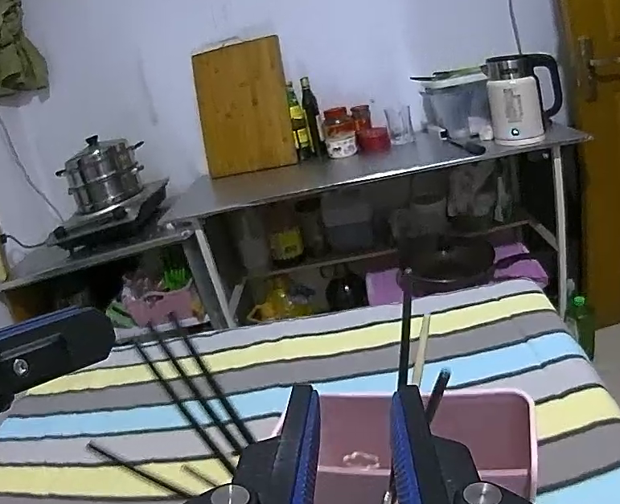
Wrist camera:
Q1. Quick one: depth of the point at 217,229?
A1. Maybe 148 centimetres.

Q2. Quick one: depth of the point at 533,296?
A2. Maybe 59 centimetres.

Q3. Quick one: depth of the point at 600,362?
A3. Maybe 137 centimetres.

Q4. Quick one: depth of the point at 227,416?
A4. Maybe 52 centimetres.

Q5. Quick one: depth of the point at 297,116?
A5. Maybe 160 centimetres.

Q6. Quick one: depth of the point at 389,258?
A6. Maybe 164 centimetres.

